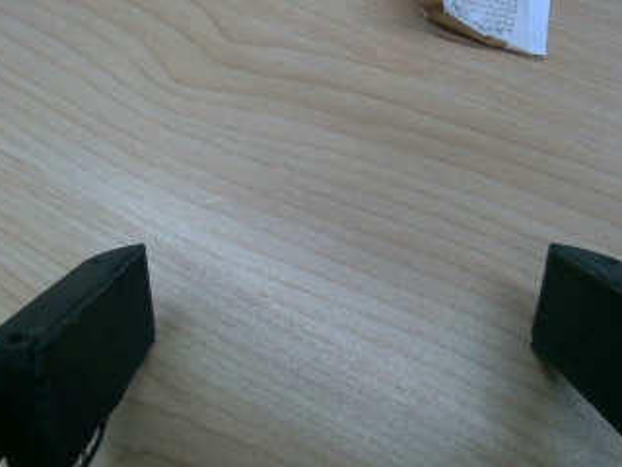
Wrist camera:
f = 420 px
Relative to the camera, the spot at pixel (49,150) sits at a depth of 12.5 cm.
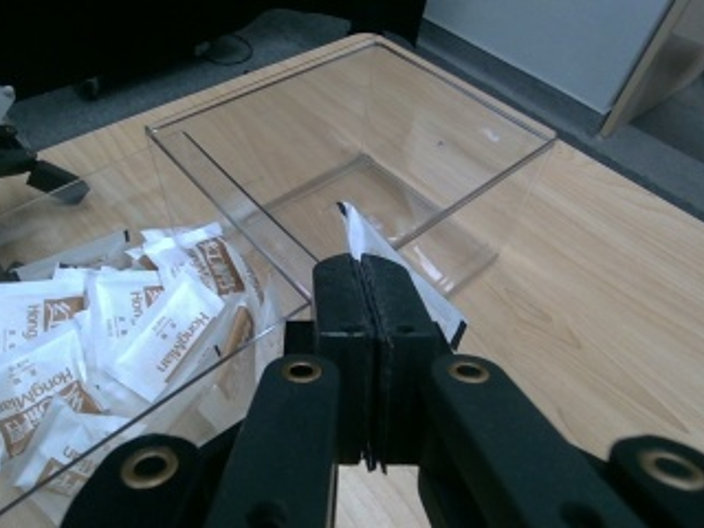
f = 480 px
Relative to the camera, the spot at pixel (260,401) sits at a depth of 6.4 cm.
